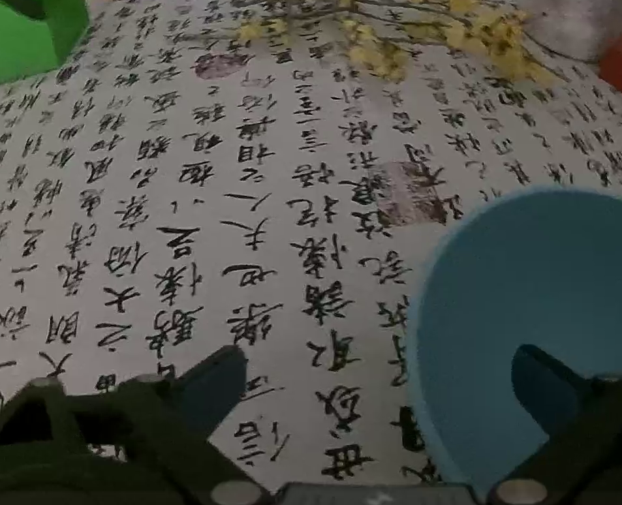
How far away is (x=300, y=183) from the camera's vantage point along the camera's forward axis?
29.2 centimetres

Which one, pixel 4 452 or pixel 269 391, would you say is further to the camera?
pixel 269 391

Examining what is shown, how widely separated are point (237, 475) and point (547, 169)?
0.296m

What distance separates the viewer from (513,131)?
31.9 centimetres

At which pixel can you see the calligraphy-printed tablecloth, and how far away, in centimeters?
[190,202], 28.5 centimeters

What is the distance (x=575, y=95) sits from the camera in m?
0.351

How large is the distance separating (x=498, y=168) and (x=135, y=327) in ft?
0.780

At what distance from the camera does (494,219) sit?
179 millimetres

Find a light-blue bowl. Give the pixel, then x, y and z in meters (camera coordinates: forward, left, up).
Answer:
[574,293], at (0.201, -0.120, -0.020)

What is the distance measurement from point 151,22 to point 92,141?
18.5 cm

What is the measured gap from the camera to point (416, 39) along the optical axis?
1.304ft

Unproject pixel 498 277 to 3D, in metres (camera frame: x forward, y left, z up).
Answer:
(0.191, -0.077, -0.011)

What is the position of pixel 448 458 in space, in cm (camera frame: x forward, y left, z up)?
(12.5, -3.7, -5.8)

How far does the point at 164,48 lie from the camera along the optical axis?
0.401 metres

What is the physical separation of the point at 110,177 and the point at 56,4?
8.60 inches

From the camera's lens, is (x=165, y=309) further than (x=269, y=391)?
Yes

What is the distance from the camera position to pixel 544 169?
0.964ft

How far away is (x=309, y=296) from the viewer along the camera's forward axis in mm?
245
